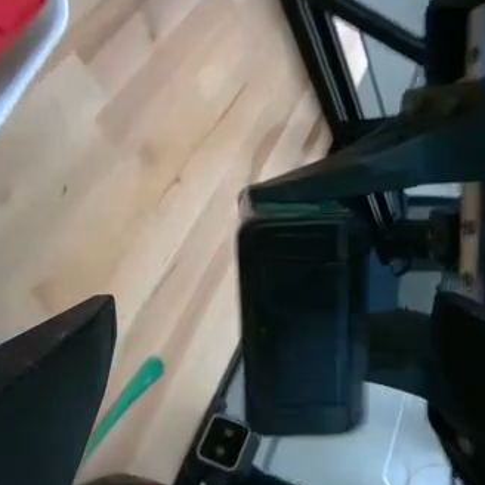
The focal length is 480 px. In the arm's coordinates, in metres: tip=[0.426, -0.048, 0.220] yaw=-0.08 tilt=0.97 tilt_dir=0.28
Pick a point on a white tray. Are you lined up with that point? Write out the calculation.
White tray: at (58, 2)
Going straight down, the gripper lands at: (251, 309)
Gap right in the image ≈ 0.047 m, after correcting for the viewing angle (in raw pixels, the point is left of the landing spot)
Gap up in the image ≈ 0.124 m
Image right, in the arm's axes = (cos(yaw), sin(yaw)) = (cos(-0.08), sin(-0.08)) = (0.997, -0.080)
Image up, in the arm's axes = (-sin(yaw), cos(yaw)) = (0.080, 0.997)
Move = gap right × image right + gap up × image up = 0.047 × (0.997, -0.080) + 0.124 × (0.080, 0.997) = (0.057, 0.120) m
Goal = tip + move = (0.426, -0.048) + (0.057, 0.120) = (0.483, 0.072) m
Distance to move = √(0.057² + 0.120²) = 0.133 m
Lined up (within 0.02 m)? 0.133 ≥ 0.02, so no
